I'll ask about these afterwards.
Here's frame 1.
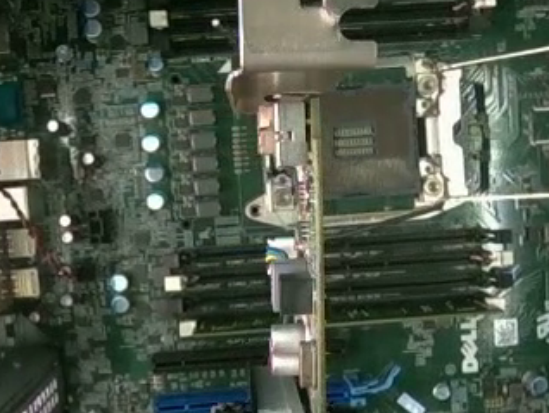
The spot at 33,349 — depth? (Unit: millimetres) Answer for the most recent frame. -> The depth is 304 mm.
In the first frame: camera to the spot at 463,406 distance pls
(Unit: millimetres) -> Roughly 324 mm from the viewpoint.
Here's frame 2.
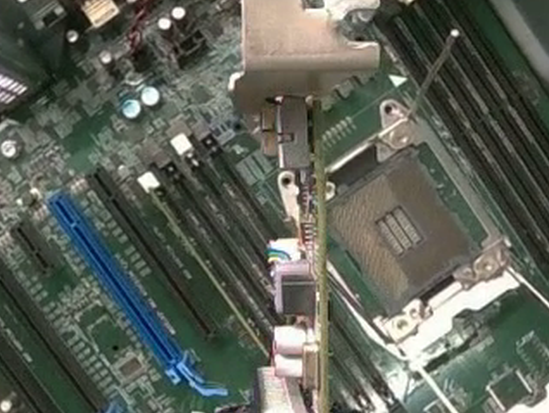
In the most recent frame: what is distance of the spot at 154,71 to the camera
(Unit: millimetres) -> Close to 300 mm.
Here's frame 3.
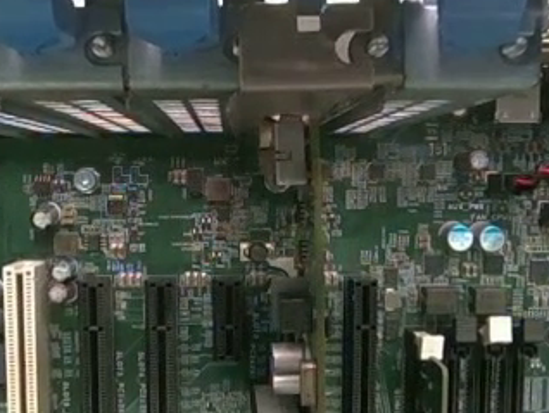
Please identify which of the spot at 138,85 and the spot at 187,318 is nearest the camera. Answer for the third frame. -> Should be the spot at 138,85.
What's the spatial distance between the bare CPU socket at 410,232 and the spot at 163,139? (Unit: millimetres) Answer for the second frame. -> Straight line: 118 mm.
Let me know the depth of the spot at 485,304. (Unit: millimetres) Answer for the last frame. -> Around 210 mm.
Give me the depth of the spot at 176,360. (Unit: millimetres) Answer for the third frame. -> That's 210 mm.
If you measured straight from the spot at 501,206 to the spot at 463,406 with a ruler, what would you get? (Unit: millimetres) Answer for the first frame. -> About 97 mm, straight-line.
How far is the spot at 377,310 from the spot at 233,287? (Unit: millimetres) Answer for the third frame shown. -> Looks like 45 mm.
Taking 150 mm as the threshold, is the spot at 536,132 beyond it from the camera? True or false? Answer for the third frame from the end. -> true
